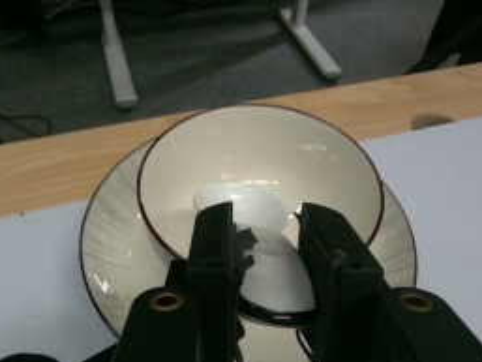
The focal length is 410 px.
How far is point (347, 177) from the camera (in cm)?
20.9
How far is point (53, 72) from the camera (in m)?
1.469
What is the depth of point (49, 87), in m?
1.413
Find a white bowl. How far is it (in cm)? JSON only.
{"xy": [269, 147], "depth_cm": 23.0}
